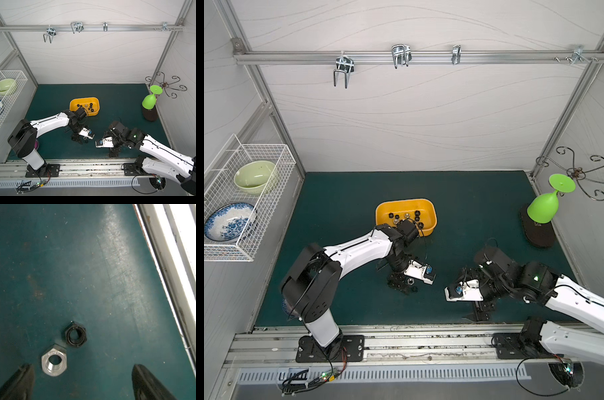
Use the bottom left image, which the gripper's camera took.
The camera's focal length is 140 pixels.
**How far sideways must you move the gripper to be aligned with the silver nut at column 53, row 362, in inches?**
My estimate is 1.2 in left.

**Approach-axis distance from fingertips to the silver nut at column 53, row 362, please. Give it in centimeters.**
Around 3.4 cm forward.

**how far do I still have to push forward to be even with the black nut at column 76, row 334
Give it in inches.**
It's 1.9 in.

